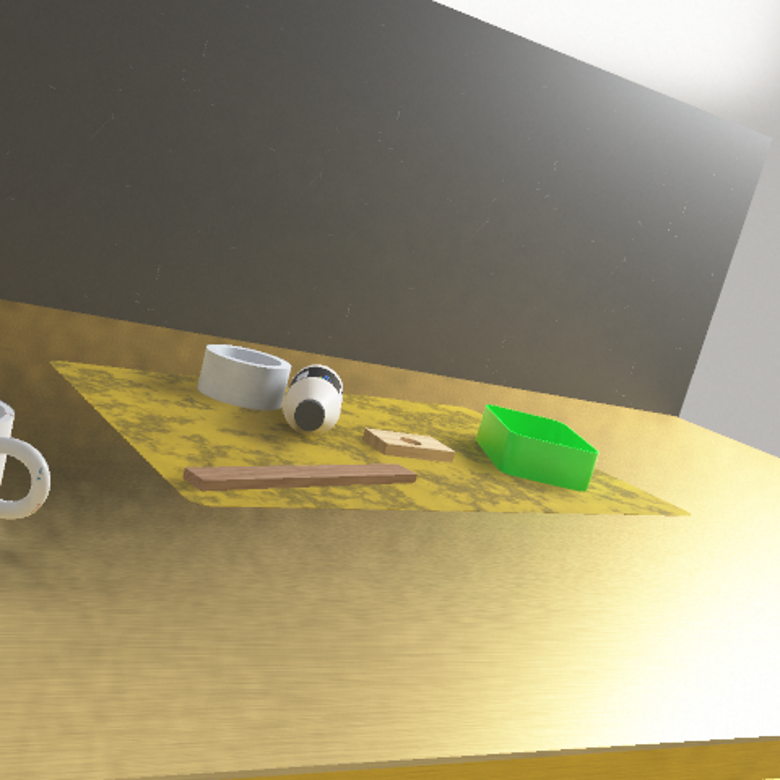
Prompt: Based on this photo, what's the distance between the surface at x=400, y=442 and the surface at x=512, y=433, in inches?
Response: 5.1

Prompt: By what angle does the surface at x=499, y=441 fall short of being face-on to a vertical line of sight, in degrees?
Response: 89

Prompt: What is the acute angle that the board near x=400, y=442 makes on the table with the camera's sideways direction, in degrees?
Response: 29

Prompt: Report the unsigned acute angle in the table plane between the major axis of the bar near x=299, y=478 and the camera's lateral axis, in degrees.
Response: 46

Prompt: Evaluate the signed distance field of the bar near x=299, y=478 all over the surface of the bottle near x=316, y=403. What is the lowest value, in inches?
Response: 2.7

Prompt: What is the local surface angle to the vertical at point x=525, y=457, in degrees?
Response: 0

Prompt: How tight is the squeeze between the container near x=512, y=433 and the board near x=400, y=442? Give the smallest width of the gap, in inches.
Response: 2.3

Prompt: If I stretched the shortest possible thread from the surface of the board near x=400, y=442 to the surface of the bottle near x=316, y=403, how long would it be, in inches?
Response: 1.3

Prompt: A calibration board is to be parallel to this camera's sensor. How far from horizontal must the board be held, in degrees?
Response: 80

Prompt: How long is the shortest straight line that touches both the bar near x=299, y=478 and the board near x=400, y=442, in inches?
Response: 2.2

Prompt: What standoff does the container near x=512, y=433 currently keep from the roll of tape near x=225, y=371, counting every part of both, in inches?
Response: 9.7

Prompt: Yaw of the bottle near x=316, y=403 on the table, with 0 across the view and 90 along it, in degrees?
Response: 88

